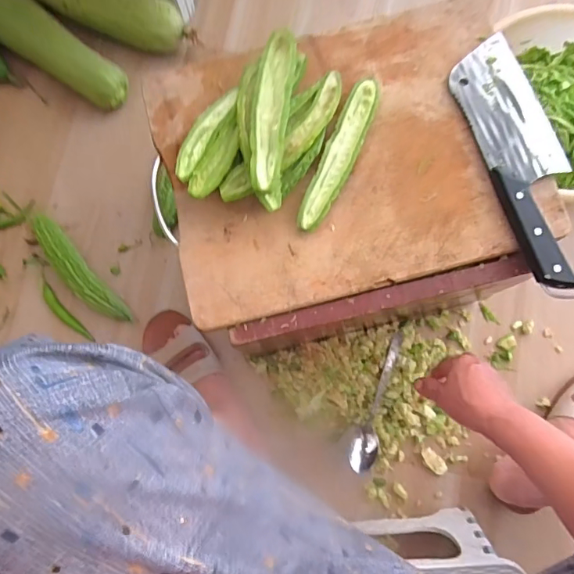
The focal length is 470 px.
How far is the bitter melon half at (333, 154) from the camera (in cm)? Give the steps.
Endpoints: (372, 78), (307, 230)
Physical size ≈ 17.4 cm
Apparent size = √((372 - 307)² + (230 - 78)²) = 165 px
Depth = focal length · physical size / apparent size = 470 · 17.4 / 165 = 49.6 cm
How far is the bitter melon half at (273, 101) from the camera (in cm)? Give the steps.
Endpoints: (282, 30), (257, 192)
Physical size ≈ 16.3 cm
Apparent size = √((282 - 257)² + (192 - 30)²) = 164 px
Depth = focal length · physical size / apparent size = 470 · 16.3 / 164 = 46.7 cm
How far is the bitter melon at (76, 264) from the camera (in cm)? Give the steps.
Endpoints: (32, 215), (122, 321)
Physical size ≈ 21.2 cm
Apparent size = √((122 - 32)² + (321 - 215)²) = 139 px
Depth = focal length · physical size / apparent size = 470 · 21.2 / 139 = 71.7 cm
